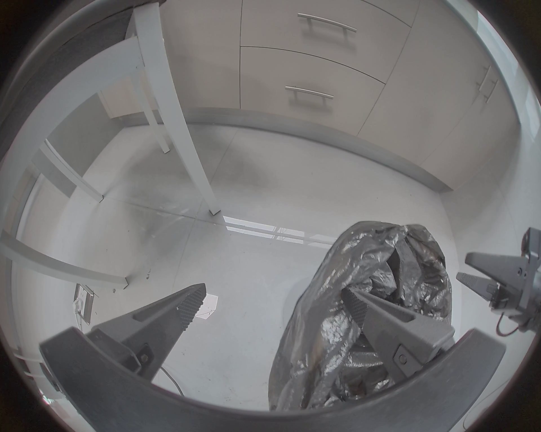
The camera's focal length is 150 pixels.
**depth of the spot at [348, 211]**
44.4 cm

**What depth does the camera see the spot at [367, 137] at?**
46.3 cm

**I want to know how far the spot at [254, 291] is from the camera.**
31.3 cm

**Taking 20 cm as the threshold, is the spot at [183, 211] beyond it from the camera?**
yes

